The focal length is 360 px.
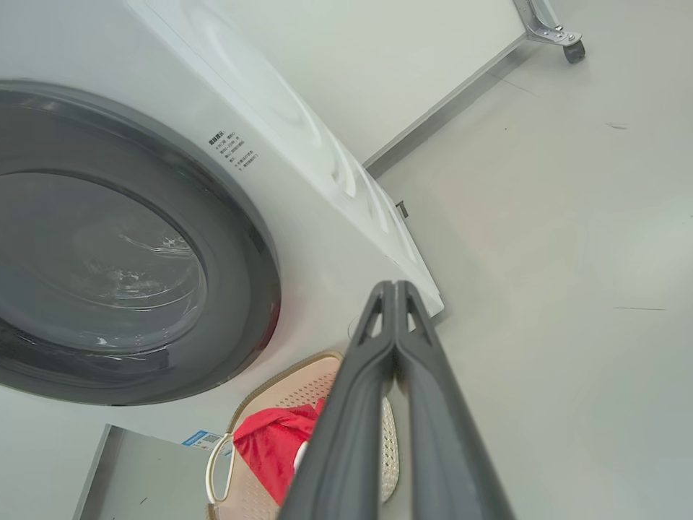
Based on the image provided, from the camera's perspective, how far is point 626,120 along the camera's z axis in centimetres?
59.0

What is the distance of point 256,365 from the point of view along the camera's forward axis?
59.3cm

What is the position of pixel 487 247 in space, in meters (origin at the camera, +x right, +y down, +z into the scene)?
(0.262, -0.023, 0.641)

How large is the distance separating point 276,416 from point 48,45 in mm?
461

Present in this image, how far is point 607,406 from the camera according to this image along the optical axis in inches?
14.82

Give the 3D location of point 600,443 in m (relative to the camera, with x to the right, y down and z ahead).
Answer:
(0.279, 0.202, 0.361)

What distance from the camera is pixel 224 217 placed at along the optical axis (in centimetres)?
38.6

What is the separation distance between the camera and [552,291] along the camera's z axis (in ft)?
1.655

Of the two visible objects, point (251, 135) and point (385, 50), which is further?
point (385, 50)

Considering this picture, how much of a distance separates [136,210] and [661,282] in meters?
0.657

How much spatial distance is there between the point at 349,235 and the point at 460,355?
0.863 feet

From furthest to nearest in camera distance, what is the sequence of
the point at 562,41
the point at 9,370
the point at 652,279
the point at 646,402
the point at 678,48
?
the point at 562,41
the point at 678,48
the point at 9,370
the point at 652,279
the point at 646,402

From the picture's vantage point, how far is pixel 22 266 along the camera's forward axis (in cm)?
48.6

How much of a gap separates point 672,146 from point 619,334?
333mm

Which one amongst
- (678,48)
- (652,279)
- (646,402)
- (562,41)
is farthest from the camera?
(562,41)

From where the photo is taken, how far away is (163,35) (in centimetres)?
32.7

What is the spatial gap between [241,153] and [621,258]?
1.682ft

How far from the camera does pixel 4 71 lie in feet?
1.050

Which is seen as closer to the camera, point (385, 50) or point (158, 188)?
point (158, 188)

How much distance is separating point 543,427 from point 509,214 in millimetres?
387

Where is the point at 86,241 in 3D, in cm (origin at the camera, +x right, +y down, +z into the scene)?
(-33.3, -2.4, 48.0)

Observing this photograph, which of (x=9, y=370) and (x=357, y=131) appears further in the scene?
(x=357, y=131)

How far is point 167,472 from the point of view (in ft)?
3.064
